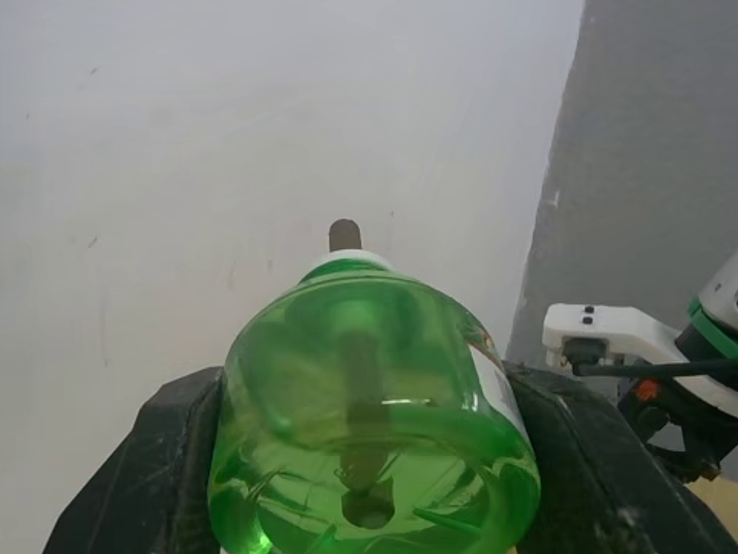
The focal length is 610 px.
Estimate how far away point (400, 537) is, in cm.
7.8
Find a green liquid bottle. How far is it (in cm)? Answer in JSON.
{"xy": [375, 470], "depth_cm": 7.3}
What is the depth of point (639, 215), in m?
0.647
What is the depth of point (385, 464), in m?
0.073
